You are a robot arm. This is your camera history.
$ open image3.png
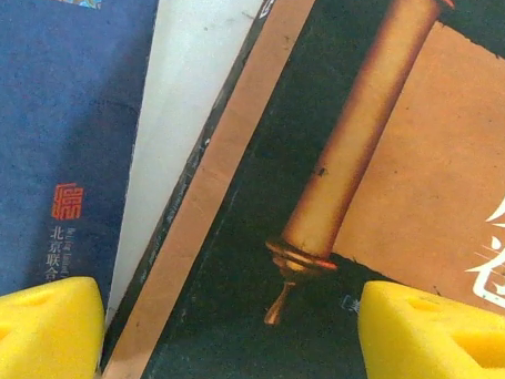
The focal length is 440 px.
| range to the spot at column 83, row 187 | 0.090 m |
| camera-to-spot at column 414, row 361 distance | 0.073 m |
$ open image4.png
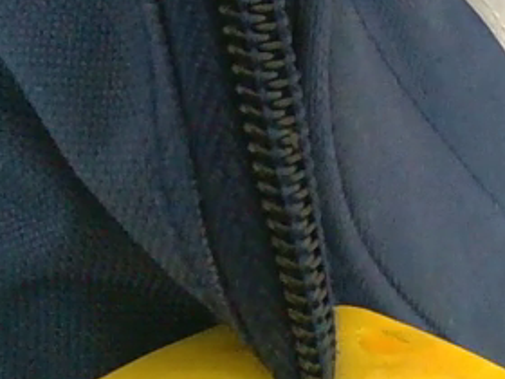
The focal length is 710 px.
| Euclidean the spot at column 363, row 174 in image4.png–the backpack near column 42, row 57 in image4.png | 0.056 m |
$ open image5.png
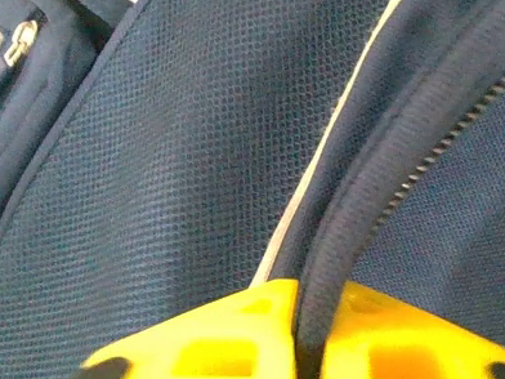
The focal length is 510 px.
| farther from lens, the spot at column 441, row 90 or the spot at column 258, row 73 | The spot at column 258, row 73 |
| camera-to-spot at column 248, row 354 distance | 0.072 m |
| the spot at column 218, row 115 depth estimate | 0.132 m |
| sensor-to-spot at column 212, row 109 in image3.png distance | 0.096 m |
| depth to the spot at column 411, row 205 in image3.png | 0.101 m |
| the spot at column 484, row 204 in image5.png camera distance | 0.141 m |
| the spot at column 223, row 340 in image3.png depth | 0.095 m |
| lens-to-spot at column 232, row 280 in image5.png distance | 0.130 m |
